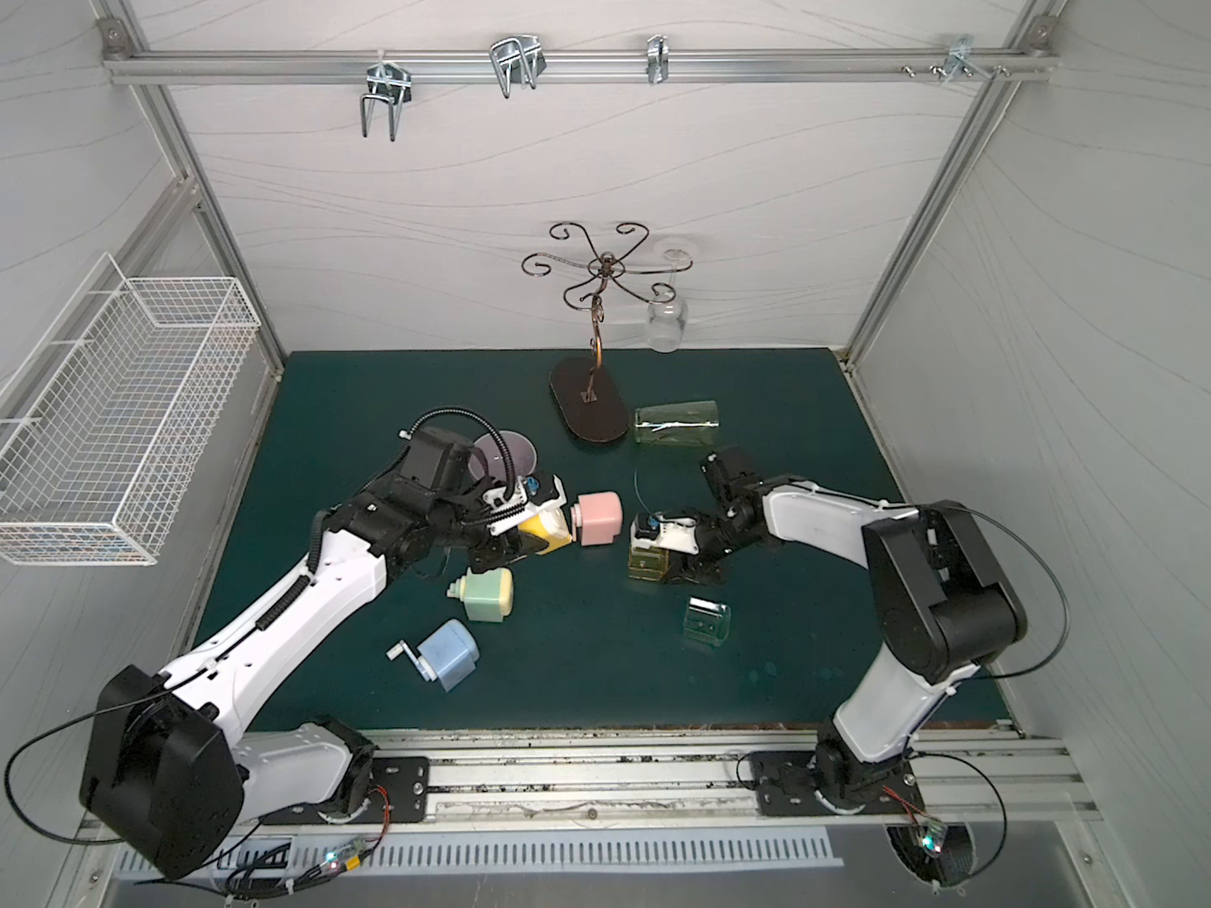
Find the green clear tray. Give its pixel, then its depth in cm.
(706, 620), 89.1 cm
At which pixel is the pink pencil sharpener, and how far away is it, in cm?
(599, 517), 91.4 cm
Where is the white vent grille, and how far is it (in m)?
(375, 851), 0.709 m
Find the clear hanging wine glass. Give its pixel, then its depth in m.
(663, 316), 0.998 m
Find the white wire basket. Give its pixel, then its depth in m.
(89, 449), 0.696 m
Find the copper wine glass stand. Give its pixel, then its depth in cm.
(590, 402), 114.8 cm
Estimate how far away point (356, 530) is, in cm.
56.6
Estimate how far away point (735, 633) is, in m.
0.857
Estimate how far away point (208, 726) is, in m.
0.405
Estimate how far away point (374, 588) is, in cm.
54.6
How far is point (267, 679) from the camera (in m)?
0.448
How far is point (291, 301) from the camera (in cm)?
116.9
